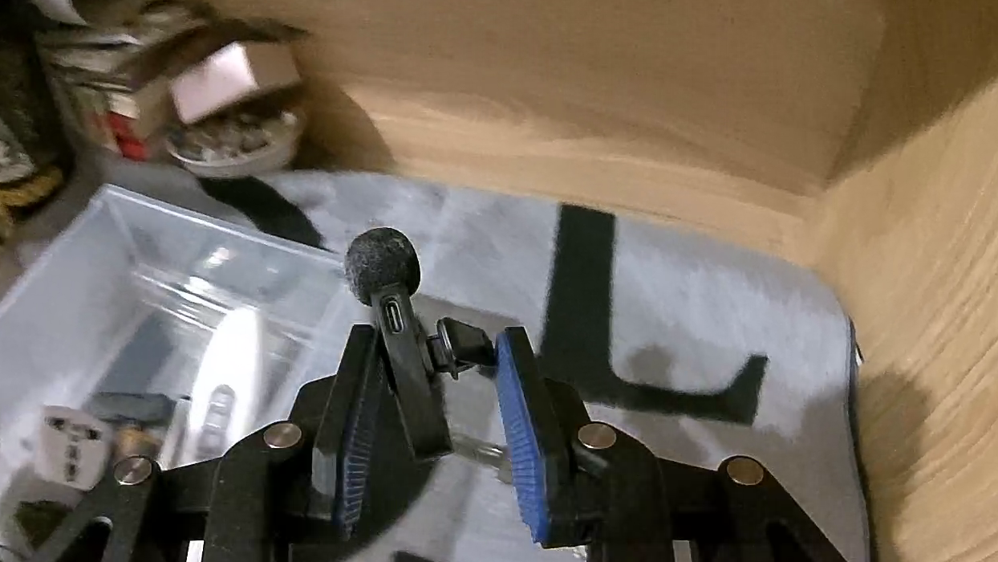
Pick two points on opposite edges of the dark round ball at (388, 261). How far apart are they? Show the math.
Physical span ≈ 1.9 cm
Edge pixels: (345, 273), (416, 255)
Span in the image = √((416 − 345)² + (273 − 255)²) = 73 px
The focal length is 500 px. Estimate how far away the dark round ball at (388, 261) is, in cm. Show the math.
Depth = focal length × physical span / span in the image = 500 × 1.9 / 73 = 13.0 cm
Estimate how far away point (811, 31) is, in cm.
24.5
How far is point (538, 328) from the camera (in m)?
0.274
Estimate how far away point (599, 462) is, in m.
0.070
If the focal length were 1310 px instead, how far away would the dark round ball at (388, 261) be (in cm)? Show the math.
Depth = focal length × physical span / span in the image = 1310 × 1.9 / 73 = 34.1 cm
